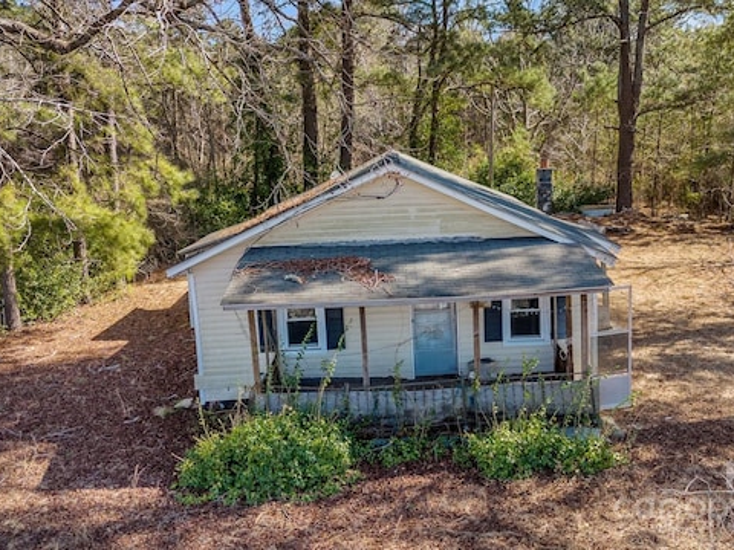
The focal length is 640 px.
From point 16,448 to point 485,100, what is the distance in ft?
78.9

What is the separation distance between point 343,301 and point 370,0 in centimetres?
1450

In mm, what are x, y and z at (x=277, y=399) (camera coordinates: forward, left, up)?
(9589, 1315, -1841)

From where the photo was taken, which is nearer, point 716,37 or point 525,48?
point 716,37

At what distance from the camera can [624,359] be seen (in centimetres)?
968

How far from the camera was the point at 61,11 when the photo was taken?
736 centimetres

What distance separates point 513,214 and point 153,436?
6714 millimetres

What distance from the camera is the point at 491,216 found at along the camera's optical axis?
10.8 m

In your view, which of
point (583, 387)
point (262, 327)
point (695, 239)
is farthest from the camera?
point (695, 239)

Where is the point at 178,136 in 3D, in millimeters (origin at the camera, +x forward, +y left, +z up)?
(27778, 8006, 5884)

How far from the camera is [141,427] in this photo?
34.4 ft

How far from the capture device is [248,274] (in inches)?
393

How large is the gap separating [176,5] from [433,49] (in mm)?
17796

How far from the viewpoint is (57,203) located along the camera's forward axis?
47.9 feet

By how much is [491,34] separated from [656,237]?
376 inches

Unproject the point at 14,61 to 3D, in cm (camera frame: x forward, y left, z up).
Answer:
(1486, 792, 480)

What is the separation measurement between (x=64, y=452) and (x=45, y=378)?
3512mm

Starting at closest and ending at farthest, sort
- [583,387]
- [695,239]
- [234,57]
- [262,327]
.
[234,57] < [583,387] < [262,327] < [695,239]

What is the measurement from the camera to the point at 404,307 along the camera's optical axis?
10.7m

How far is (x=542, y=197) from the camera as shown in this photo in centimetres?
2097

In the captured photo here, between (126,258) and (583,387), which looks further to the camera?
(126,258)

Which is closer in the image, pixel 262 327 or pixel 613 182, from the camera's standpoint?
pixel 262 327

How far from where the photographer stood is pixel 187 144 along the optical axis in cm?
2879
